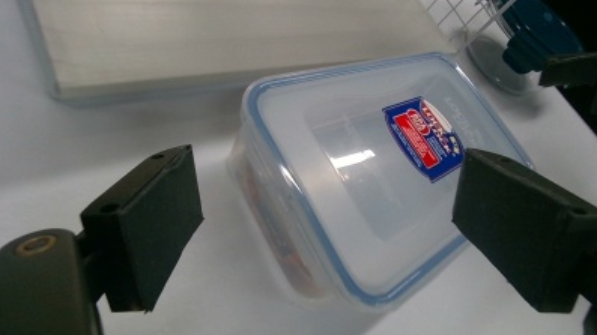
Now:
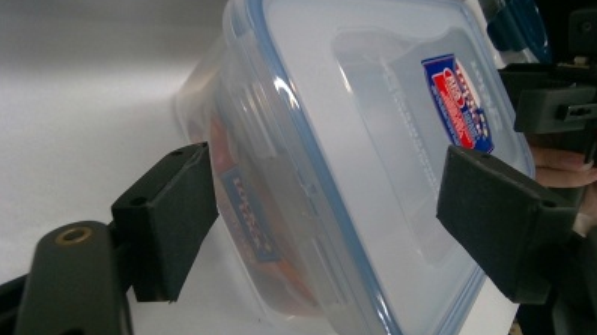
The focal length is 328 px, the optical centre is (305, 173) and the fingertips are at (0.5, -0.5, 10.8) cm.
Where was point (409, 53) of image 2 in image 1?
[371, 105]
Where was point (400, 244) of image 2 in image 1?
[353, 225]
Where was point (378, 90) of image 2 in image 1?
[339, 136]
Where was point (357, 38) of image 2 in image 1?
[324, 106]
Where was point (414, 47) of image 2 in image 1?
[377, 100]
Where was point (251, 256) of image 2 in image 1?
[278, 253]
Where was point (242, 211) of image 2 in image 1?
[268, 223]
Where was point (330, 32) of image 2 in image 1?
[303, 107]
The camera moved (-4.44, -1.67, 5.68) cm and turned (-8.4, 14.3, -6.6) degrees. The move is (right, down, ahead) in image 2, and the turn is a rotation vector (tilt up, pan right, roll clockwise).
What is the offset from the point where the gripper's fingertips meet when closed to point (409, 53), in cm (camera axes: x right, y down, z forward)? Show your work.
Match in image 1: (371, 105)
Lens distortion: small
Corrected for the turn = (371, 105) rotated by (8.4, -14.3, 6.6) degrees = (300, 58)
Shift in x = 300 − 409 = -109 px
Pixels from centre = 300 − 305 = -5 px
Depth = (focal length × move right − pixels from centre × move ahead) ÷ shift = (328 × (-4.44) − (-5) × 5.68) ÷ (-109) = (-1456.32 − (-28.4)) ÷ (-109) = -1427.92 ÷ (-109) = 13.1 cm
Right of the camera = (x − centre x) × depth ÷ focal length = (409 − 305) × 13.1 ÷ 328 = 4.2 cm
Down from the camera = (y − centre y) × depth ÷ focal length = (53 − 173) × 13.1 ÷ 328 = -4.8 cm
Offset = (right, down, depth) − fingertips = (4.2, -4.8, 13.1) − (0.5, -0.5, 10.8) = (3.7, -4.3, 2.3) cm
Between the fingers? no
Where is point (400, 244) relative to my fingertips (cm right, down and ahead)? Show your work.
Match in image 1: (353, 225)
Lens distortion: small
Corrected for the turn = (353, 225) rotated by (8.4, -14.3, 6.6) degrees = (267, 177)
Shift in x = 267 − 400 = -133 px
Pixels from centre = 267 − 305 = -38 px
Depth = (focal length × move right − pixels from centre × move ahead) ÷ shift = (328 × (-4.44) − (-38) × 5.68) ÷ (-133) = (-1456.32 − (-215.84)) ÷ (-133) = -1240.48 ÷ (-133) = 9.3 cm
Right of the camera = (x − centre x) × depth ÷ focal length = (400 − 305) × 9.3 ÷ 328 = 2.7 cm
Down from the camera = (y − centre y) × depth ÷ focal length = (244 − 173) × 9.3 ÷ 328 = 2.0 cm
Offset = (right, down, depth) − fingertips = (2.7, 2.0, 9.3) − (0.5, -0.5, 10.8) = (2.2, 2.5, -1.5) cm
Between the fingers? no
